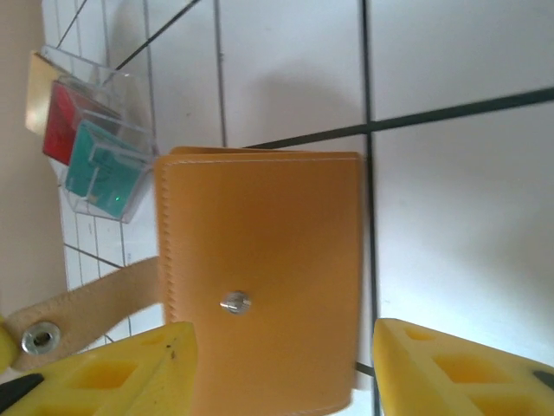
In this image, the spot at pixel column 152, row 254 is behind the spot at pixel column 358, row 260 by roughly 0.17 m.
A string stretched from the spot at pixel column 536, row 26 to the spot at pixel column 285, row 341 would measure 0.13 m.
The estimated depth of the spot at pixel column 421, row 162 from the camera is 0.12 m.
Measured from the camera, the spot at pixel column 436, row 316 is 0.12 m away.
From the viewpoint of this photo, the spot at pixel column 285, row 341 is 0.13 m away.
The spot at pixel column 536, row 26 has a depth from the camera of 0.09 m.
